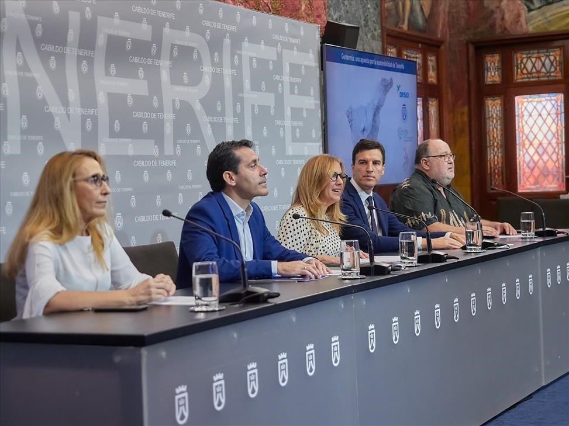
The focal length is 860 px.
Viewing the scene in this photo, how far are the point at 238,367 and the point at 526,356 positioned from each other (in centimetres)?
259

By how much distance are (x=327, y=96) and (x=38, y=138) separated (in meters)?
3.24

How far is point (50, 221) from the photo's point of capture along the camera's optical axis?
2807mm

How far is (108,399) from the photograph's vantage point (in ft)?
7.19

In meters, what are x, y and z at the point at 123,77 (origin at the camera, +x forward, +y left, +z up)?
(4.91, 0.92, 0.77)

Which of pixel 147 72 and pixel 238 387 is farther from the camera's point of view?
pixel 147 72

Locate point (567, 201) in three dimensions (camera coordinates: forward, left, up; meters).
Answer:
(8.73, -2.87, 0.12)

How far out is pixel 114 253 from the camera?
10.1 ft

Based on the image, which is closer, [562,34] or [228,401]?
[228,401]

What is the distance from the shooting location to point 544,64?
1060cm

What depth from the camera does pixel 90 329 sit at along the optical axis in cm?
227

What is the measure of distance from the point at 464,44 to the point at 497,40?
0.42 metres

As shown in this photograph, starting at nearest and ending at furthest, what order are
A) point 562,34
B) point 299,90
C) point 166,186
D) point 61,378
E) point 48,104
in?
point 61,378 → point 48,104 → point 166,186 → point 299,90 → point 562,34

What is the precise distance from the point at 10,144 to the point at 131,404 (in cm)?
239

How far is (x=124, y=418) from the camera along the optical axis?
2.17m

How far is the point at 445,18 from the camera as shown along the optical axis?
35.6 ft

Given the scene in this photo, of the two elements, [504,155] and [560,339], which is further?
[504,155]

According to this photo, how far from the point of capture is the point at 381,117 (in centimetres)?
807

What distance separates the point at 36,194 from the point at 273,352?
0.95m

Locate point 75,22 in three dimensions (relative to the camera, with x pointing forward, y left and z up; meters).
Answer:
(4.60, 1.11, 1.02)

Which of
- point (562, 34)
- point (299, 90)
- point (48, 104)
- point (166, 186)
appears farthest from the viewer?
point (562, 34)

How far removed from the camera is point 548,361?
495 cm

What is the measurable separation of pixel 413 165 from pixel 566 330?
12.1ft
